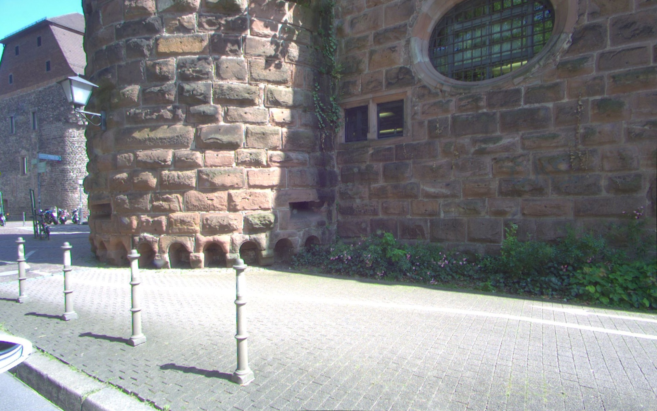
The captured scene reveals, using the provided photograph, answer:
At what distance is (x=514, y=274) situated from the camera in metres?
5.20

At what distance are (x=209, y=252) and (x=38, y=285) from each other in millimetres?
2824

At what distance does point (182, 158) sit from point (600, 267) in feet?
24.2

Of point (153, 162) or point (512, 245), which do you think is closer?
point (512, 245)

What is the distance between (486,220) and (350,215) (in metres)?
2.94

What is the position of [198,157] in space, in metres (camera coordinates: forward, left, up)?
(6.66, 2.58, 1.04)

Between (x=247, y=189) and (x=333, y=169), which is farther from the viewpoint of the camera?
(x=333, y=169)

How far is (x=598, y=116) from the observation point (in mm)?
5549

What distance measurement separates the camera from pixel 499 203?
6.33m

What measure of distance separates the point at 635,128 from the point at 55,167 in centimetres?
4603

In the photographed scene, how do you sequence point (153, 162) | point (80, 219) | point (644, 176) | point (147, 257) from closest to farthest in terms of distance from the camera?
point (644, 176) → point (153, 162) → point (147, 257) → point (80, 219)

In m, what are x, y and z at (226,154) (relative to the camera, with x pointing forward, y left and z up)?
(6.79, 2.08, 1.12)

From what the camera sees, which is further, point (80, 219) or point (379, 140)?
point (80, 219)

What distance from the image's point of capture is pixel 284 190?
7.22 metres

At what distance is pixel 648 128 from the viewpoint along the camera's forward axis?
17.1 ft

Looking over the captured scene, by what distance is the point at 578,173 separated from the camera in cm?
572

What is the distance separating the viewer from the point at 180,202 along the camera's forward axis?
6744mm

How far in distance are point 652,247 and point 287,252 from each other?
642 centimetres

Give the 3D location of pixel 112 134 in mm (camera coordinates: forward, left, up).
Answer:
(7104, 4583, 1575)

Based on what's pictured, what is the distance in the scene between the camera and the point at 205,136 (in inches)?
261

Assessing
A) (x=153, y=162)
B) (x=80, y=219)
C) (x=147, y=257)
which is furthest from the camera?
(x=80, y=219)

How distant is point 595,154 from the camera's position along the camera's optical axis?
5579mm

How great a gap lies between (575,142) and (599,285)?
237 cm
